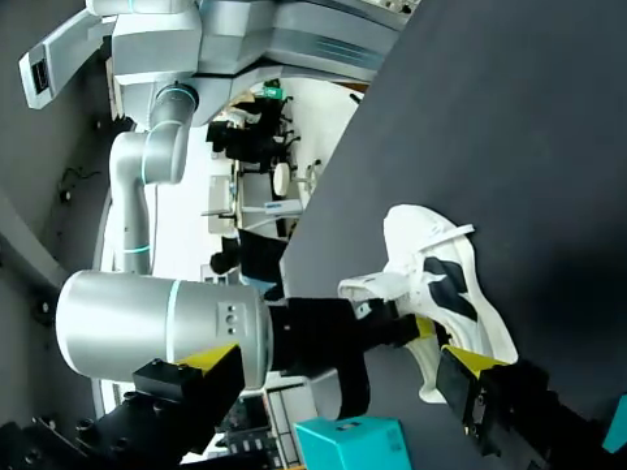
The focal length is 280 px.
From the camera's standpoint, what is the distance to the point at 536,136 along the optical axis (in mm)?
216

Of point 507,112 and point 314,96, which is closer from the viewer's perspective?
point 507,112

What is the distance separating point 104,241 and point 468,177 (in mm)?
3692

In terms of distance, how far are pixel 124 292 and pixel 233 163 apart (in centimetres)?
400.8

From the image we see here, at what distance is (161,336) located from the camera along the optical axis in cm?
17.3

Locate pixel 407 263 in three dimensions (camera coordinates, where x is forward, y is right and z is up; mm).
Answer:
(330, 118, -36)

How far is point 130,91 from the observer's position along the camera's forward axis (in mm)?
588

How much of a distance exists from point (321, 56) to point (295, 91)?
3.382 metres

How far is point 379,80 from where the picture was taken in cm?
49.9

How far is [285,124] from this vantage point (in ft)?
12.680

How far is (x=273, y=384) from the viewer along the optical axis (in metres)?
2.798

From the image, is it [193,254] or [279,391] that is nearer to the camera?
[279,391]

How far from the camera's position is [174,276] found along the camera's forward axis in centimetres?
307.1

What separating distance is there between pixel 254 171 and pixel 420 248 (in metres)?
3.733

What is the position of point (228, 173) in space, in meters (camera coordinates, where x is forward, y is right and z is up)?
(4.124, -1.351, 0.961)

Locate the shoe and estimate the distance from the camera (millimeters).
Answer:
[440,292], 282 millimeters

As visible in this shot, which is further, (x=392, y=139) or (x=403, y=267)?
(x=392, y=139)

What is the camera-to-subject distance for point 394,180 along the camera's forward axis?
0.471 m
